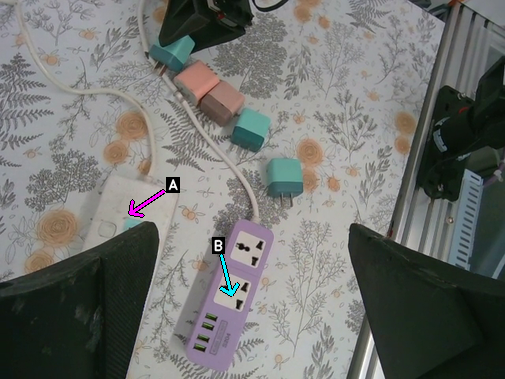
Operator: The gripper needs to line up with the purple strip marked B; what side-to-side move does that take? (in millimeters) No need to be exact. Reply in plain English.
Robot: For the fingers to line up with the purple strip marked B, the hand should shift 21 mm to the left.
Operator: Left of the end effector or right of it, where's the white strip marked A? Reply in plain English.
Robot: The white strip marked A lies to the gripper's left.
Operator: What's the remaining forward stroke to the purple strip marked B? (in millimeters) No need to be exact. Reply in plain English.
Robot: The remaining forward travel before the fingers are even with the purple strip marked B is 48 mm.
